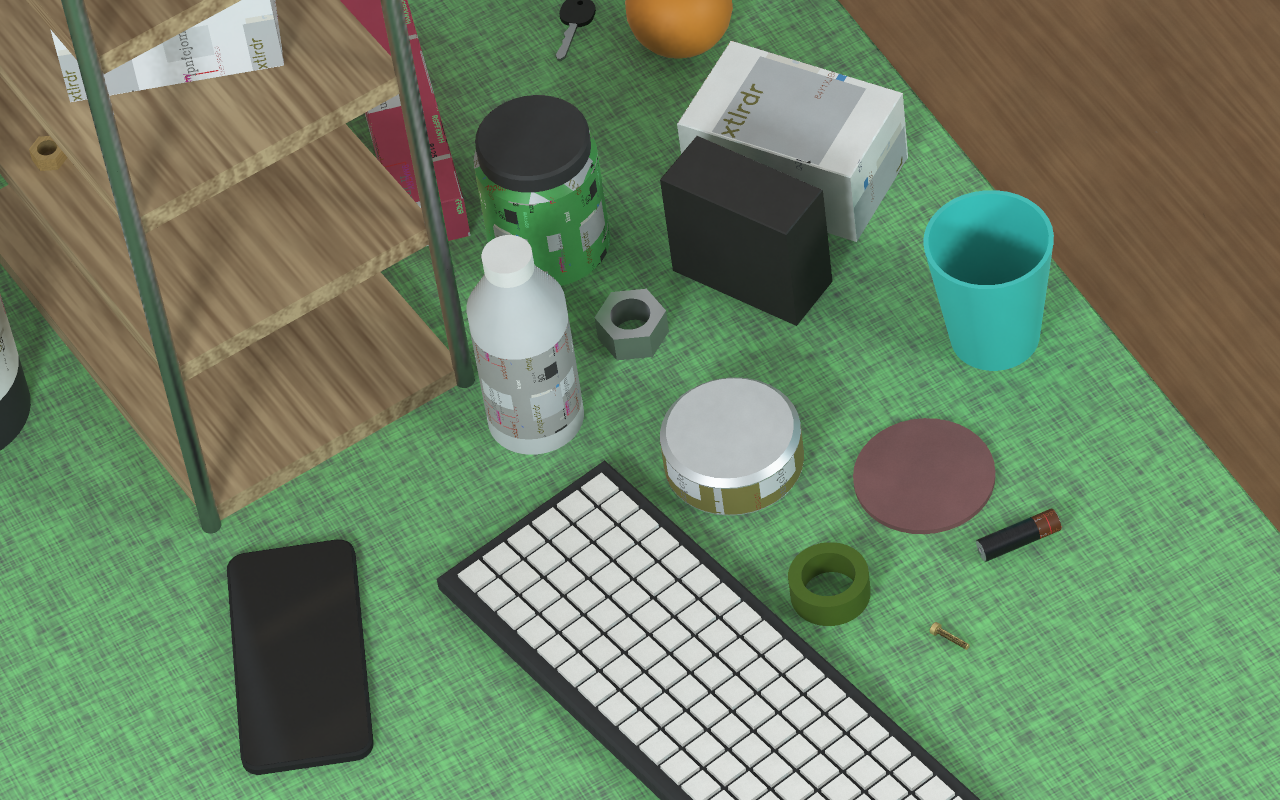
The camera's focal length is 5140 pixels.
The surface at <308, 81>: less than 20ft from camera? Answer yes or no. yes
Guess how far the surface at <715, 699> is from the lens. (Unit: feet) Roughly 9.8ft from the viewpoint.
How far from the camera would you say the surface at <571, 403> is (feet)? Maybe 10.2ft.
depth from camera for the box near <805, 128>
(Unit: feet) Roughly 10.5ft from the viewpoint.
